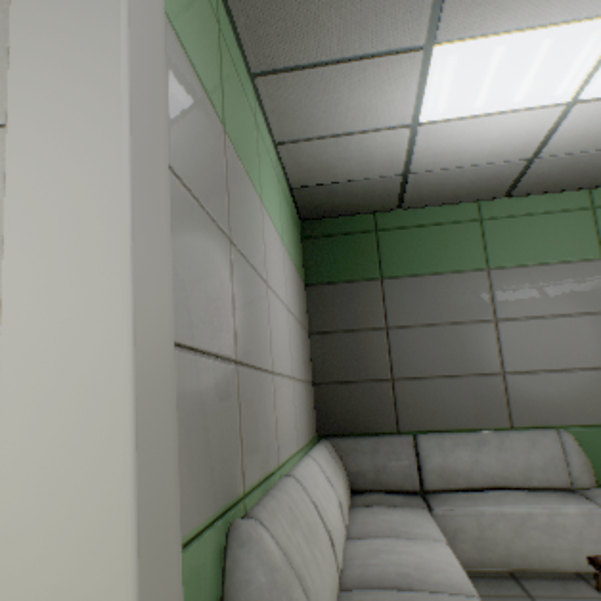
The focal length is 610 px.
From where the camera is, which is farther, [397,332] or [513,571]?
[397,332]

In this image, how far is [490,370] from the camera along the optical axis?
6.07m

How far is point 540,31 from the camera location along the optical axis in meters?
3.38

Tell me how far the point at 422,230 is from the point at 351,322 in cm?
116

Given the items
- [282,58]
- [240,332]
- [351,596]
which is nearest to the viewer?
[240,332]

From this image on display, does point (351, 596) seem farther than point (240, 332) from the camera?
Yes

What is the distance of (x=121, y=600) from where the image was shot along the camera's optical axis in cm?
113

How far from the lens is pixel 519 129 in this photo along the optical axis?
15.2ft

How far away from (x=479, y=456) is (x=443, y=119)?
2.99m

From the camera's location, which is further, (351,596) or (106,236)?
(351,596)

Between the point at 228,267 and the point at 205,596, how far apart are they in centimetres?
118

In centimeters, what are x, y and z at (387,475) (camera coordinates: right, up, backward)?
(73, -154, -572)

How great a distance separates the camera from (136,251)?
49.8 inches

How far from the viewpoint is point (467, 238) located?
20.6 feet

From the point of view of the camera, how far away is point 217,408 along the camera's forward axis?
202cm

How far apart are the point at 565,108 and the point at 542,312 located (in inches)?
89.4

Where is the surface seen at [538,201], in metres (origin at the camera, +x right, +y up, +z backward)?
(2.25, 0.98, -6.27)

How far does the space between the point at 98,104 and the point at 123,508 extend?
85cm

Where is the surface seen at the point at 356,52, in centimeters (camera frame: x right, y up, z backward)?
(29, 137, -336)

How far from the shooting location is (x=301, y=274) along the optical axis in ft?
19.7

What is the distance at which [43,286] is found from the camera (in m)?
1.24

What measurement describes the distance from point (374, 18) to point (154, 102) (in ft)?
6.47

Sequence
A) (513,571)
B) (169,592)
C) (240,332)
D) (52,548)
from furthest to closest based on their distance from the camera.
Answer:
1. (513,571)
2. (240,332)
3. (169,592)
4. (52,548)
